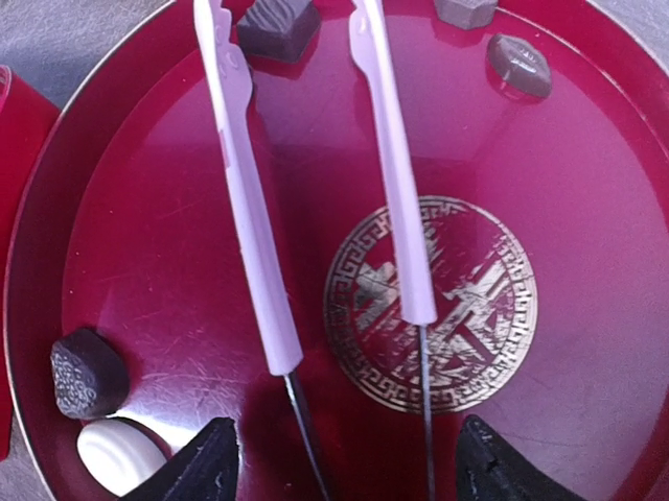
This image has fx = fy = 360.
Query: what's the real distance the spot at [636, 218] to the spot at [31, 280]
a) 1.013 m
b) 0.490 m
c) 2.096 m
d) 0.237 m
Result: d
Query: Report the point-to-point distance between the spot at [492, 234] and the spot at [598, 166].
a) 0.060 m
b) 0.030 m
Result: a
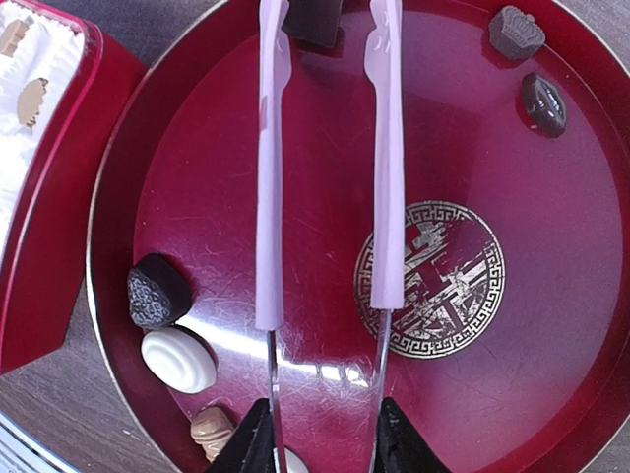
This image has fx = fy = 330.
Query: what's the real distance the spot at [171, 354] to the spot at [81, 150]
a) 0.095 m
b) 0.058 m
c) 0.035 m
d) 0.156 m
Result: a
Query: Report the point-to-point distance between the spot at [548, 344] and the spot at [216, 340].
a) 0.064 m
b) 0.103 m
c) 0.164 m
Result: c
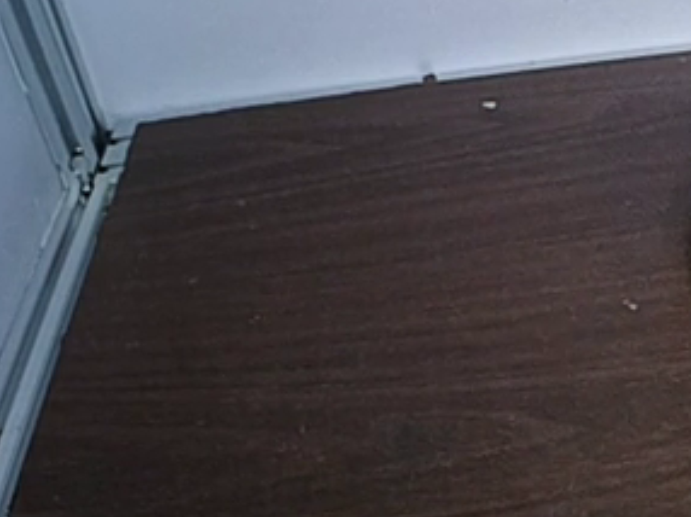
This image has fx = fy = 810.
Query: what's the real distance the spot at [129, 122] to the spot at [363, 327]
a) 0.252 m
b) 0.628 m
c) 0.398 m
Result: a
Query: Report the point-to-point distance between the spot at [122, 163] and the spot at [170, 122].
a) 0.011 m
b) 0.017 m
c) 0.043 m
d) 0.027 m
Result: c
